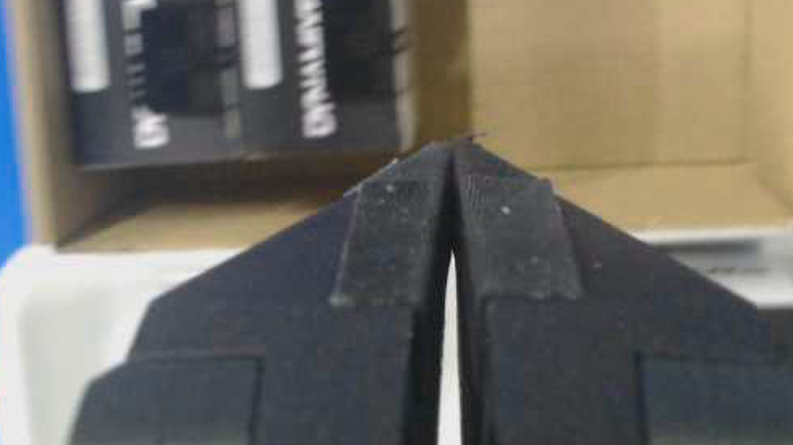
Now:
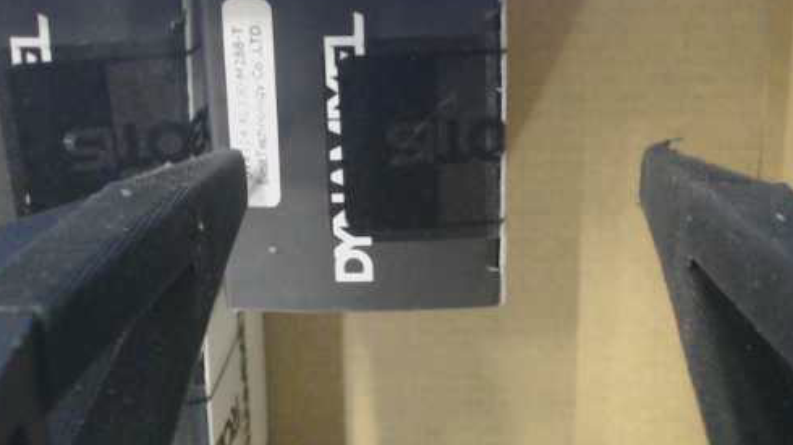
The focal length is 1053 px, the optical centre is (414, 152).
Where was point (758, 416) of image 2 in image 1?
on the gripper
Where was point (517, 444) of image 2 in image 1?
out of view
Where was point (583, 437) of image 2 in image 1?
out of view
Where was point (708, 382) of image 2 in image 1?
on the gripper
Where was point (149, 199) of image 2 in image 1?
on the gripper
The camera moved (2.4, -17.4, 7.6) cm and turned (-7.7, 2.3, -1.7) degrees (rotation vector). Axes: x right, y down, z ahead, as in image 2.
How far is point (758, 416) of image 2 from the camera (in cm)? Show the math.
In image 1: it moves with the camera, so can't triangulate
Estimated depth ≈ 12.5 cm
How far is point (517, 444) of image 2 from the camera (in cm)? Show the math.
In image 1: out of view, so can't triangulate
Estimated depth ≈ 26.1 cm
